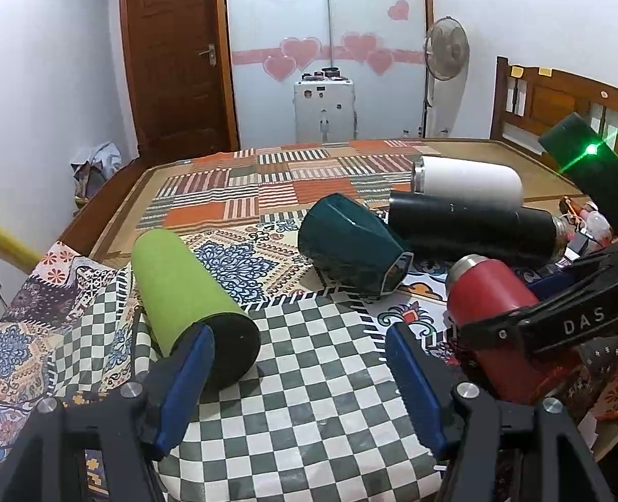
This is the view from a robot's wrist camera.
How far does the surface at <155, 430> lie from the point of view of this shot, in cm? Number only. 6.1
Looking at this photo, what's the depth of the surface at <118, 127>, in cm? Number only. 219.4
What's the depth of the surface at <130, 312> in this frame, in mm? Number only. 254
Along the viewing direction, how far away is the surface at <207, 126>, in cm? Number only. 252.0
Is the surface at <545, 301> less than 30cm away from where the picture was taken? yes
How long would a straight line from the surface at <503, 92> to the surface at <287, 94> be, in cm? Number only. 143.2
